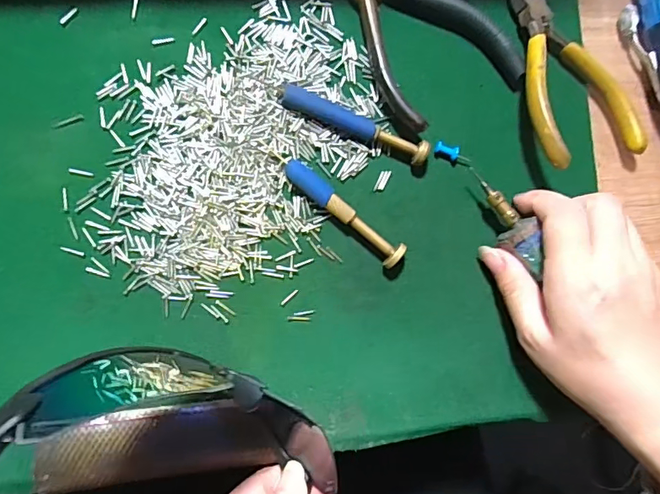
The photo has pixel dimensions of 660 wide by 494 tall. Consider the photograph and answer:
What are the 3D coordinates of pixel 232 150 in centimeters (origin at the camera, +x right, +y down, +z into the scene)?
(-5.3, -5.2, 26.9)

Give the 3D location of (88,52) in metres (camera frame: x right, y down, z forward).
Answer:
(-0.129, -0.104, 0.264)

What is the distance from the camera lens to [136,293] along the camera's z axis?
0.258 meters

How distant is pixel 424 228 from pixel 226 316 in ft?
0.396

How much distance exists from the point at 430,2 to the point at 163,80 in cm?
15.8

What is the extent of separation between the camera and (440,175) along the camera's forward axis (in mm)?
288

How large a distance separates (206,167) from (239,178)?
0.018 meters

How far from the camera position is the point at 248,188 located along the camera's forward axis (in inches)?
10.57

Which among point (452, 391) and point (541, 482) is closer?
point (452, 391)

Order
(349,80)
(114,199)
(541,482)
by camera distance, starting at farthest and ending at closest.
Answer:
1. (541,482)
2. (349,80)
3. (114,199)

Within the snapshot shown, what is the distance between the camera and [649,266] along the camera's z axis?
0.242m

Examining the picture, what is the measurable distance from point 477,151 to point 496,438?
1.031m

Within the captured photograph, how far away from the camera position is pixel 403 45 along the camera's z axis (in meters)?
0.289

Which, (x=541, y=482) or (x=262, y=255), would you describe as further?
(x=541, y=482)

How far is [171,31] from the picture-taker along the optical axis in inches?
10.73

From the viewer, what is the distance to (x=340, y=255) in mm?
276

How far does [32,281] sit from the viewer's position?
0.253 m

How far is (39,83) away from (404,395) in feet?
0.839

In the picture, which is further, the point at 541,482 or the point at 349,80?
the point at 541,482

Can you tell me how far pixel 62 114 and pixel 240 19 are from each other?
108 millimetres

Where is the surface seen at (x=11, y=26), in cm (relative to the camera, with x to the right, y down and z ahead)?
(-16.7, -11.6, 26.0)

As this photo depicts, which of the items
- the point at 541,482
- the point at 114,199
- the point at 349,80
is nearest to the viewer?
the point at 114,199

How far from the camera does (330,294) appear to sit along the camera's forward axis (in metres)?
0.274
